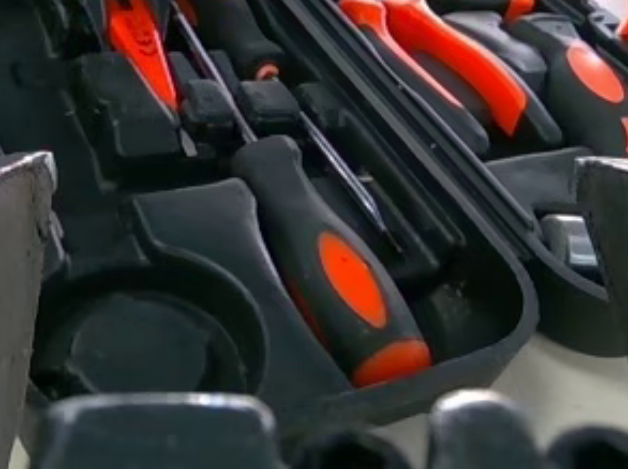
Check which of the point at (626, 249) and the point at (485, 330) is farther from the camera.
point at (485, 330)
Compute the depth of the point at (326, 324) in camera coordinates. In inches, please. Just the number.
8.1
checking depth order, the point at (429, 183) or the point at (618, 311) nearer the camera?
point at (618, 311)
